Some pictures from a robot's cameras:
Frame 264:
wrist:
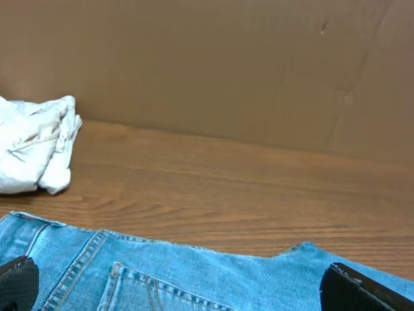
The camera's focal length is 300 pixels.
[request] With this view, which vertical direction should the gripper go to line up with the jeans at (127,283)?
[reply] down
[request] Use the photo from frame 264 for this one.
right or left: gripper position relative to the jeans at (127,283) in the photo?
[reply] right
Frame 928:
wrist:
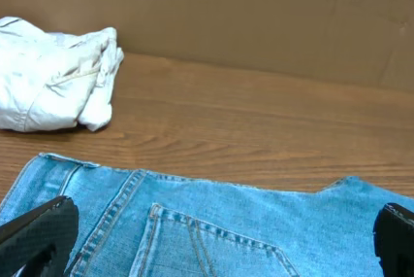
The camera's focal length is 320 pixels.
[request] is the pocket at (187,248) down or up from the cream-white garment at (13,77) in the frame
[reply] down
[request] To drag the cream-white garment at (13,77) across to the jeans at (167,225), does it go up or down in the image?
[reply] down
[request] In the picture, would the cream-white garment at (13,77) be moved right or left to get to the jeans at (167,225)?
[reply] right
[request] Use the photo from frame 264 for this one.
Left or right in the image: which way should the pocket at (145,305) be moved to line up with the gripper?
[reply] right
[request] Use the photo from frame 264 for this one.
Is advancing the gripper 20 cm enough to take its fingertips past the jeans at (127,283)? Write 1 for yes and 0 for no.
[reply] 1
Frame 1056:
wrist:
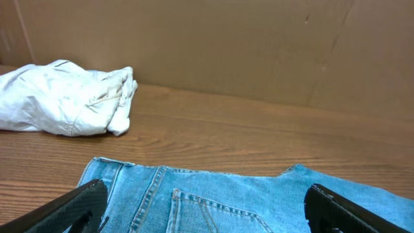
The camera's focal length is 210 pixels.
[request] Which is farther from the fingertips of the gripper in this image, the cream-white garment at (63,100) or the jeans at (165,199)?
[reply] the cream-white garment
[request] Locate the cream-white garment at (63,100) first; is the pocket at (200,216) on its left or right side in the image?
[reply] right
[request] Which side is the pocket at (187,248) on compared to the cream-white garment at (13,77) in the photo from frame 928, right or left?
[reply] right
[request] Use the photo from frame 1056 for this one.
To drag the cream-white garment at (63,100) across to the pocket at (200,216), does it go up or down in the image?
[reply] down
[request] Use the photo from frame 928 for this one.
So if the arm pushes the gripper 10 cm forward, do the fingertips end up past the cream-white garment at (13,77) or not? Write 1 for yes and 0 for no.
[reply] 0
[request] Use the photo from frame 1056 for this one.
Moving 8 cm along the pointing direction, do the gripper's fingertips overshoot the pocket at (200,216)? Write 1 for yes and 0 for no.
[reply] 0
